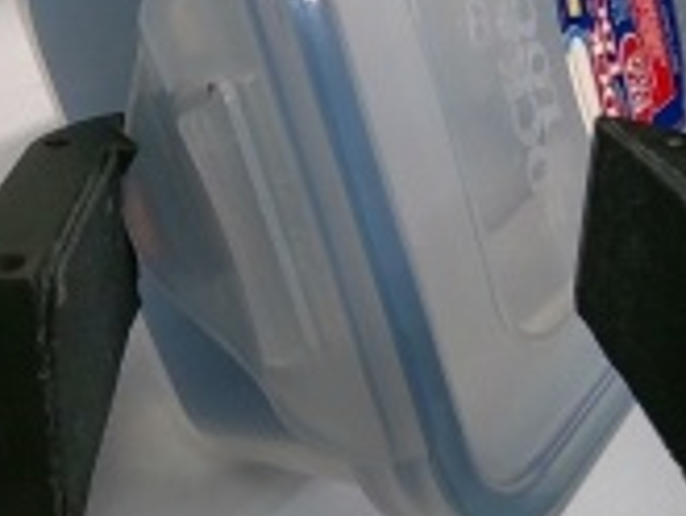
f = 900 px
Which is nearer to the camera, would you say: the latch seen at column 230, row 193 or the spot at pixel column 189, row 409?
the latch seen at column 230, row 193
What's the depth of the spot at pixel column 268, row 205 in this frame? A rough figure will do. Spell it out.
nine centimetres
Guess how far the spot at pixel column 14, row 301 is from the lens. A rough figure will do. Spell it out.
seven centimetres
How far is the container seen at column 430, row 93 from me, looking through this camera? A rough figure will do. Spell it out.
nine centimetres
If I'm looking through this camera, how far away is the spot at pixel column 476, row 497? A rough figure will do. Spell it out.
nine centimetres
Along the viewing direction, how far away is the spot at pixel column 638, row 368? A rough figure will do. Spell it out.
nine centimetres
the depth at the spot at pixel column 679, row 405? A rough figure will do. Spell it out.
nine centimetres
